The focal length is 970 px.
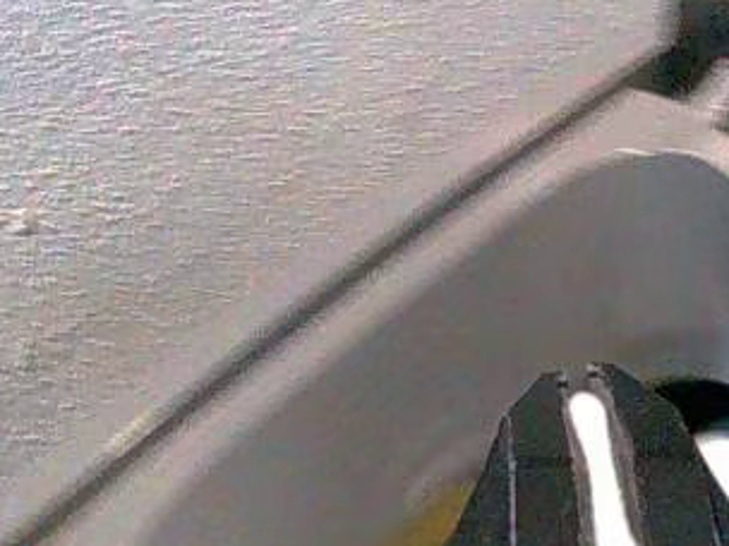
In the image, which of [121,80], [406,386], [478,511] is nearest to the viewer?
[478,511]

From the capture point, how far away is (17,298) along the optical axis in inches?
17.10

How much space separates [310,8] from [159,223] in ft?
0.390

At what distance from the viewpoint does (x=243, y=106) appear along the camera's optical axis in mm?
449

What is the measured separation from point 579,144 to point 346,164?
0.626 feet

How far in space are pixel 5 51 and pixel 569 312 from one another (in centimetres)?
23.9

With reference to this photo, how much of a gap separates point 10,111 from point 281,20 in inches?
4.72

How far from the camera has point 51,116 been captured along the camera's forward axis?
41.0 cm

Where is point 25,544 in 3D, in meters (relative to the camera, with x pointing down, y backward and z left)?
(0.065, -0.244, 0.080)

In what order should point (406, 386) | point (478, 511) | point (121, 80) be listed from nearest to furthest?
point (478, 511), point (406, 386), point (121, 80)

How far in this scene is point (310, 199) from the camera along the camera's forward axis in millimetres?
482

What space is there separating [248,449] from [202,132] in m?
0.216

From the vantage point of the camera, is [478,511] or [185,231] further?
[185,231]

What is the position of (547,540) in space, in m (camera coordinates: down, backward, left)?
(0.022, -0.078, -0.015)

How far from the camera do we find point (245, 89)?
1.463 ft

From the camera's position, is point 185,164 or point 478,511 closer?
point 478,511

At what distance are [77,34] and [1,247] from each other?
0.309 feet

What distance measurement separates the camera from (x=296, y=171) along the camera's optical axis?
0.473 metres

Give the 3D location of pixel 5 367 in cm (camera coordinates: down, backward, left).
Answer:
(4.1, -44.4, 15.4)

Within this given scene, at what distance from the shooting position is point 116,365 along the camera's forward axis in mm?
468

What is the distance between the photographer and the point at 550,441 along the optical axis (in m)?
0.089

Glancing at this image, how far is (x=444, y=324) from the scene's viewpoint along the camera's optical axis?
0.292 m
